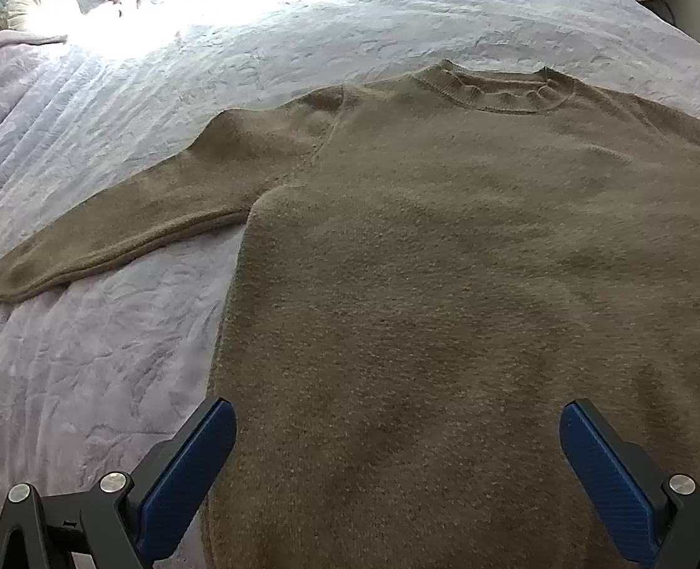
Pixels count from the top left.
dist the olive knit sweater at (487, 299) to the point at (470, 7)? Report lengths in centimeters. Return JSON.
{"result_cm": 57.6}
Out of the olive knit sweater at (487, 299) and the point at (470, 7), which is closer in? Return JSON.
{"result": "olive knit sweater at (487, 299)"}
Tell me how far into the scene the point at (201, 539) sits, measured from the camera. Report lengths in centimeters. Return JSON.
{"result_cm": 16.2}
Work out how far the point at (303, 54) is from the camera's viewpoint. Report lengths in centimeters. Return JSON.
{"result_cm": 46.9}
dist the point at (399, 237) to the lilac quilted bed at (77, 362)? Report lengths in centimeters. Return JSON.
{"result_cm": 25.2}
